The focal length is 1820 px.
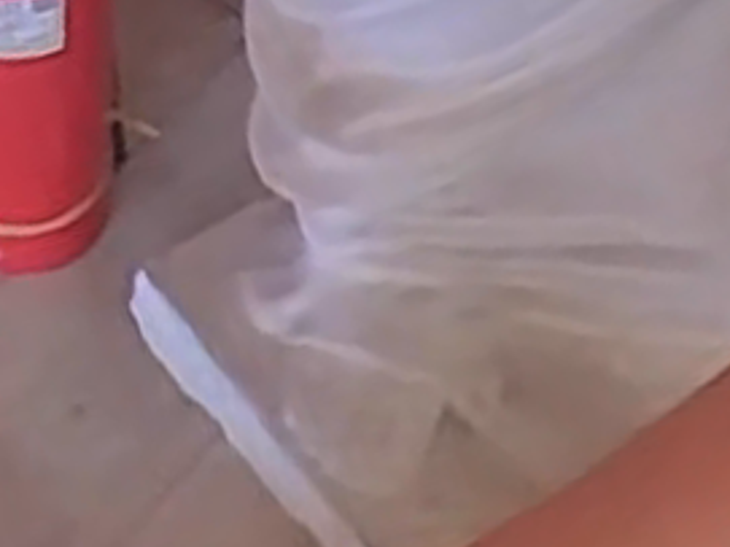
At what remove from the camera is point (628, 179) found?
1033mm

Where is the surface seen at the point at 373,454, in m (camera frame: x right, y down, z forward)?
(0.004, 0.120, 1.225)

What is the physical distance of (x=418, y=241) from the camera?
1.164m

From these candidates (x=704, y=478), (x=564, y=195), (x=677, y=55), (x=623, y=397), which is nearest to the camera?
(x=704, y=478)

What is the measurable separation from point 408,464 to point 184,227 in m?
0.323

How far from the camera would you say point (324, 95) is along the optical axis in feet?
2.992

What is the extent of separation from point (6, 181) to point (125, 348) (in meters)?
0.166

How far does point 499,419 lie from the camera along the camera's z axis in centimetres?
126.0

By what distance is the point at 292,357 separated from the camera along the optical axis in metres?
1.235

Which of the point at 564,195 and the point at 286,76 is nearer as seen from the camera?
the point at 286,76

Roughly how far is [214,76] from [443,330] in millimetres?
339

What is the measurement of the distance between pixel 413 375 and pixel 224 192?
31.2cm

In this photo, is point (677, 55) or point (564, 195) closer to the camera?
point (677, 55)

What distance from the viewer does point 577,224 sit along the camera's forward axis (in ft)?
3.637

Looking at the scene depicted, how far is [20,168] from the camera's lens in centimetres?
125.9

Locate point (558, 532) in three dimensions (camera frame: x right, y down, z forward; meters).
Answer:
(0.035, 0.047, 0.342)

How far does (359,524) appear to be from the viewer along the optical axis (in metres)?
1.231

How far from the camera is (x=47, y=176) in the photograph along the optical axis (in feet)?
4.189

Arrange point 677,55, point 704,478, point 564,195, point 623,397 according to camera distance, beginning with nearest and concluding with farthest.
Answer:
point 704,478 → point 677,55 → point 564,195 → point 623,397

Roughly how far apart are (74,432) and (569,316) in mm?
362

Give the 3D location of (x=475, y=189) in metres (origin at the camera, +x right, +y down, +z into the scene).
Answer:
(0.065, -0.050, 1.098)

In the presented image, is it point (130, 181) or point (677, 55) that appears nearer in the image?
point (677, 55)

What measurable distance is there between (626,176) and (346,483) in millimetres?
316
